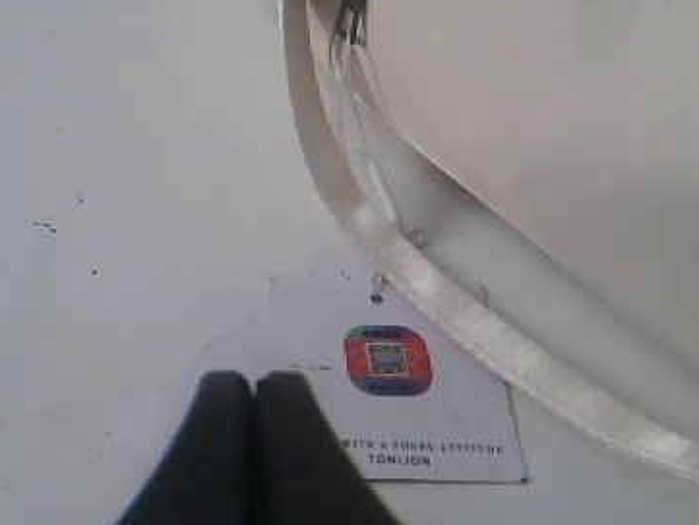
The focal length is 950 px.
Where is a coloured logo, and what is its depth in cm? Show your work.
Pixel: (386, 355)
Edges: (347, 361), (430, 361)
Apparent span = 430 - 347 = 83 px
Physical span ≈ 2.5 cm
Distance from the camera = focal length · physical span / apparent span = 950 · 2.5 / 83 = 28.6 cm
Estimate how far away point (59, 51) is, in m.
0.405
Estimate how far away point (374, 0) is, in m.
0.309
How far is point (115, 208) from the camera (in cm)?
33.6
